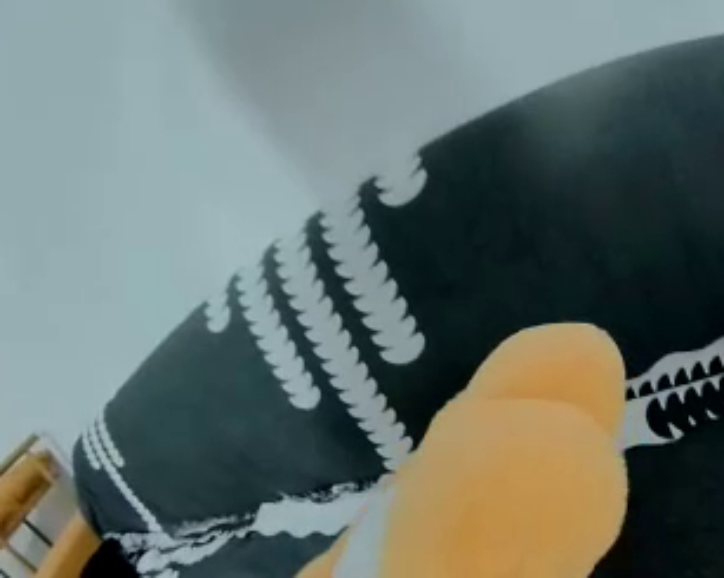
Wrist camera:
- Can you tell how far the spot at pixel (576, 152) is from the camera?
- 26.7 centimeters
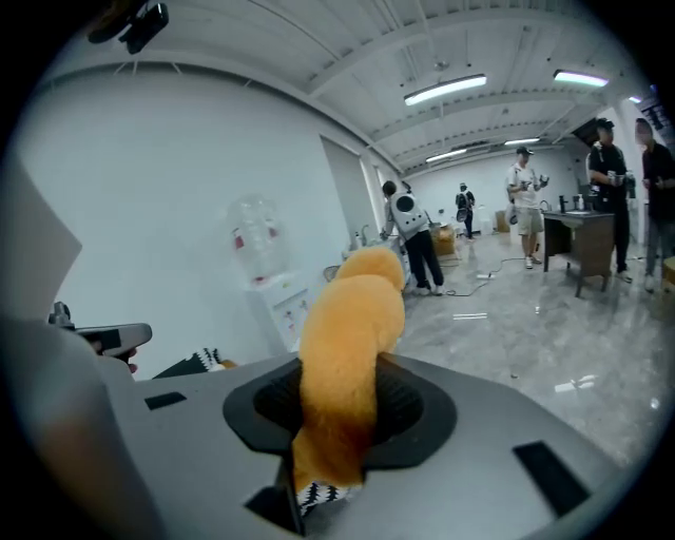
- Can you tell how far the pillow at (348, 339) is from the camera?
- 8.6 centimeters
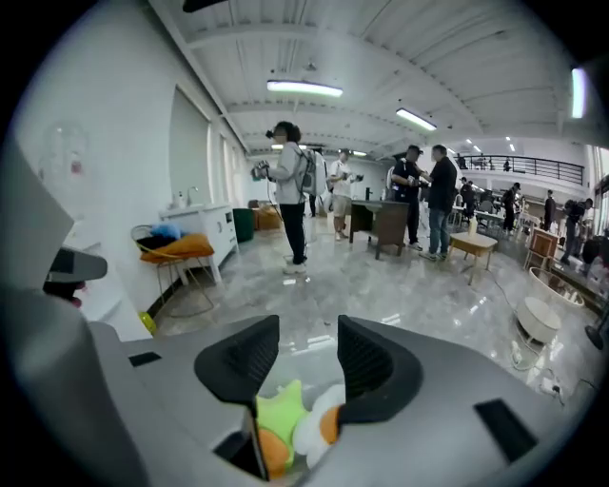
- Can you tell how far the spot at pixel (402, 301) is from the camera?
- 108.9 centimeters
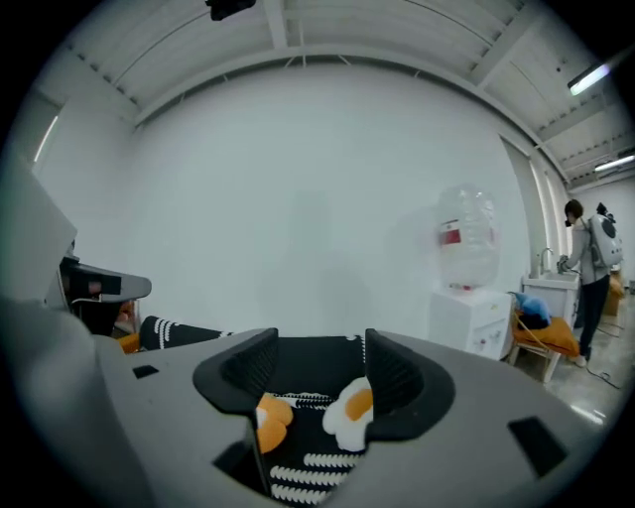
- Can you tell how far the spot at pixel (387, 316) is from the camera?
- 70.8 centimeters
